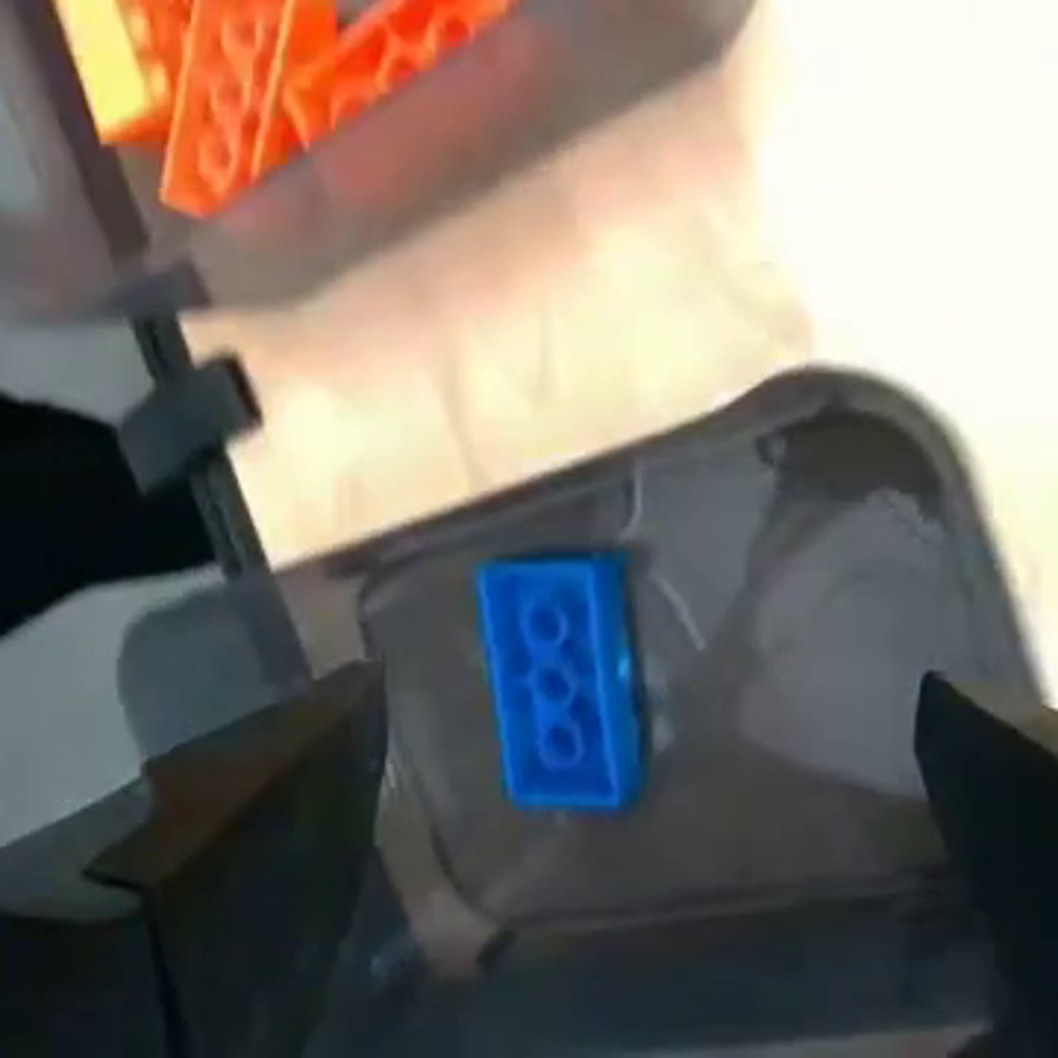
<question>If the small blue block seen at (553, 603) were nudged slightly leftward in the image, would it get farther sideways from the orange block seen at (227, 116)?</question>
<answer>No</answer>
<question>Which side edge of the image, left or right, would the orange block seen at (227, 116) reach if pushed sideways along the longest route out?</question>
<answer>Right</answer>
